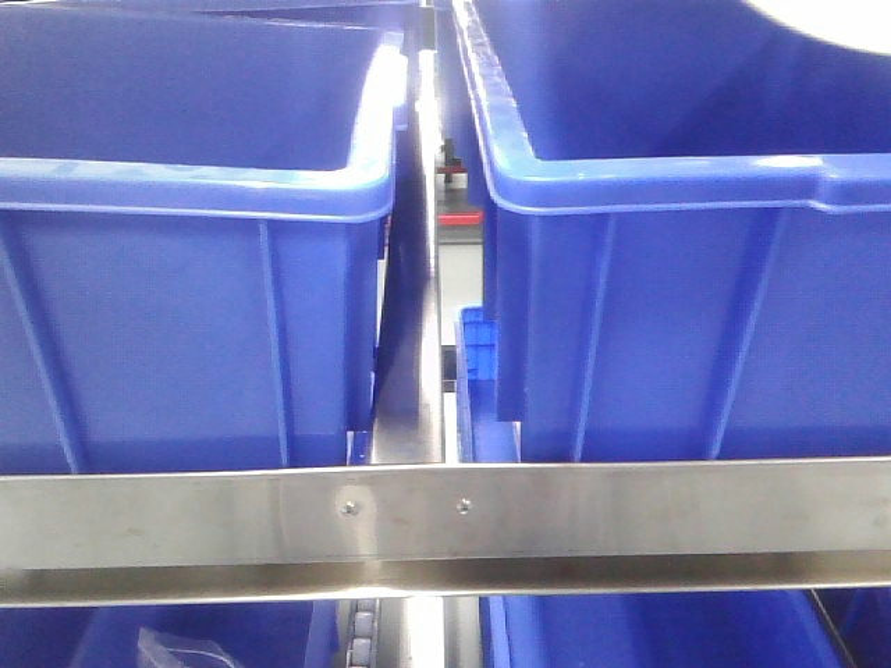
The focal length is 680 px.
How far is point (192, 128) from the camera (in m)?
0.57
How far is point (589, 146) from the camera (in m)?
0.71
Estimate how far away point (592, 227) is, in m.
0.28
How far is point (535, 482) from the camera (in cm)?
33.5
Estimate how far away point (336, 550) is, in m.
0.36
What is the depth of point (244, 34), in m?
0.54
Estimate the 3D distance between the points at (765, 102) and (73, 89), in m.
0.65
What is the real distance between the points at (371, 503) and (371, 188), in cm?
16.3
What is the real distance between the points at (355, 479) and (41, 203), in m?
0.18
